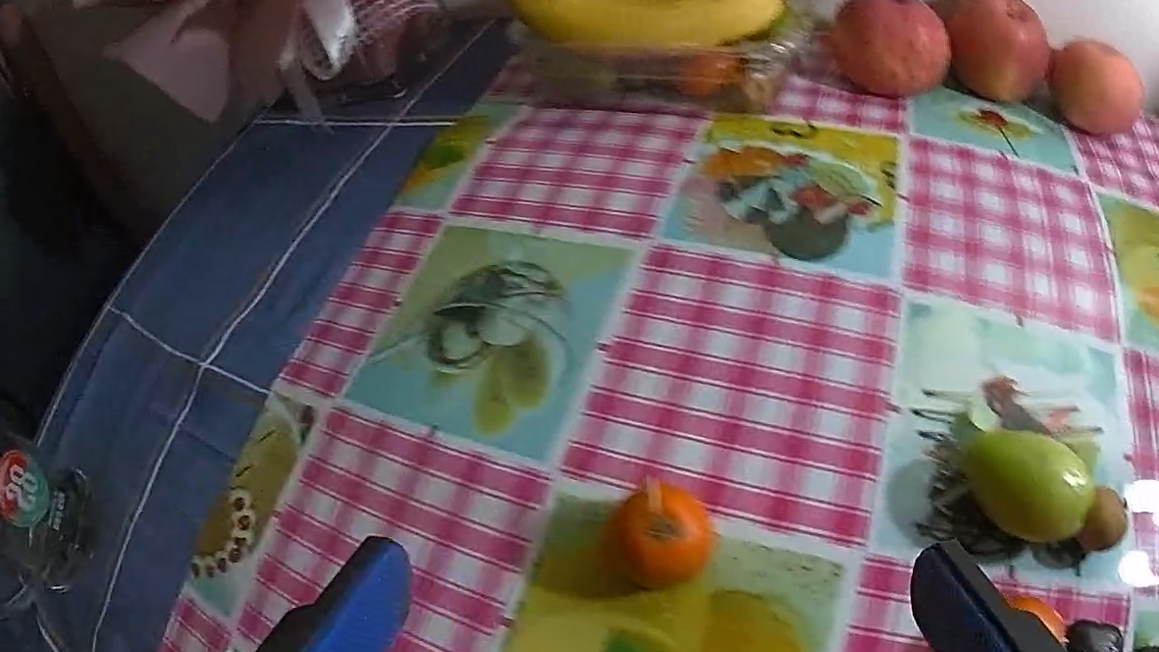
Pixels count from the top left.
Question: For an arm entering from the left edge of the camera's view, which of the lone small orange near <661, 535> or the kiwi is first in line?
Answer: The lone small orange.

Question: Would choosing the lone small orange near <661, 535> be an error if the request was for whichever of the lone small orange near <661, 535> and the kiwi is further left in the image?
Answer: No.

